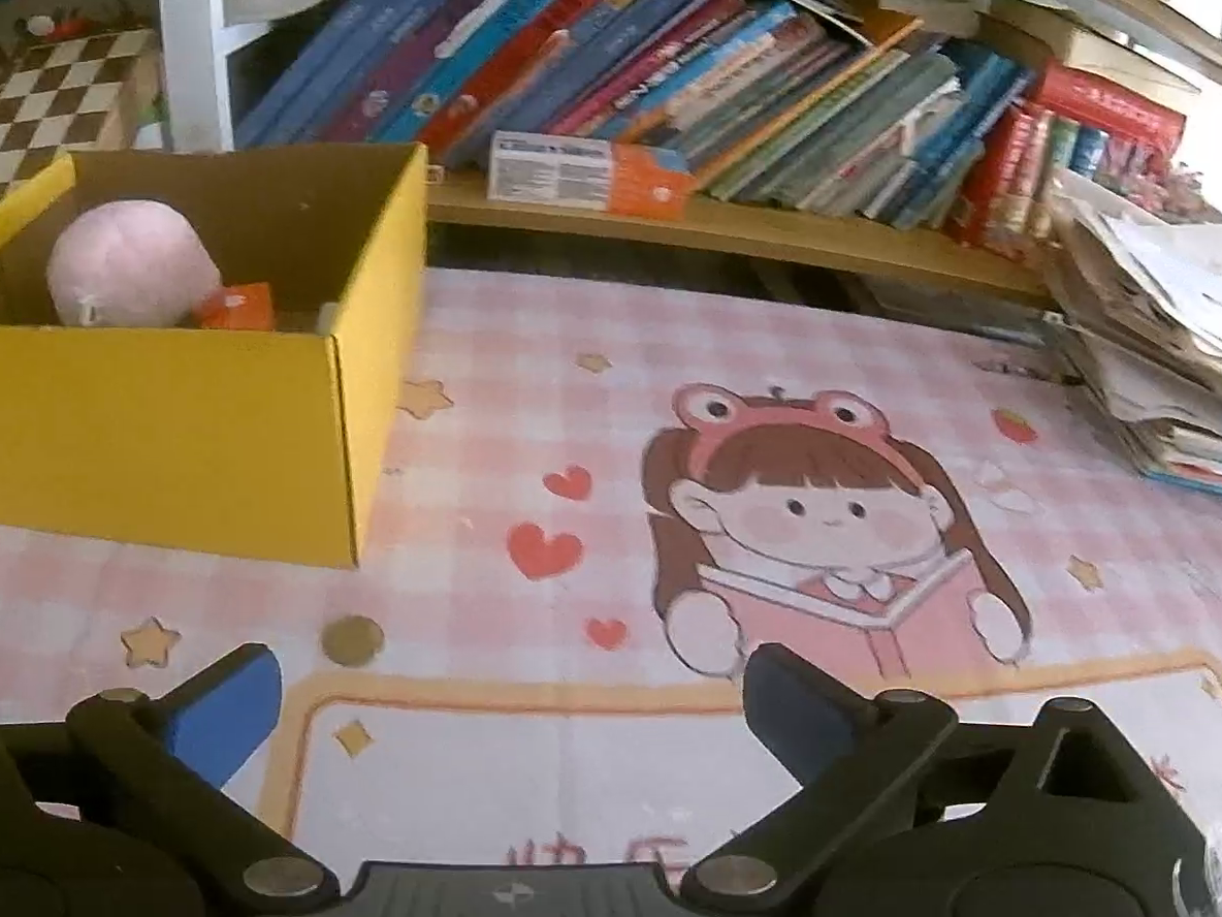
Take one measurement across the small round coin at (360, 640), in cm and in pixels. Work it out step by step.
True size ≈ 2.7 cm
Edge pixels: (319, 640), (385, 640)
Size in pixels = 385 - 319 = 66 px
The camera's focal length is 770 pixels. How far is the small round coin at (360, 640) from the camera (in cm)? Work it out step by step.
Distance from the camera = focal length × true size / size in pixels = 770 × 2.7 / 66 = 31.5 cm
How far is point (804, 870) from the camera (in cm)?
5.6
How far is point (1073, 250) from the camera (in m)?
0.475
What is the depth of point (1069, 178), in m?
0.515
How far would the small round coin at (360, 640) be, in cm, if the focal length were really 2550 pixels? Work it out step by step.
Distance from the camera = focal length × true size / size in pixels = 2550 × 2.7 / 66 = 104.3 cm
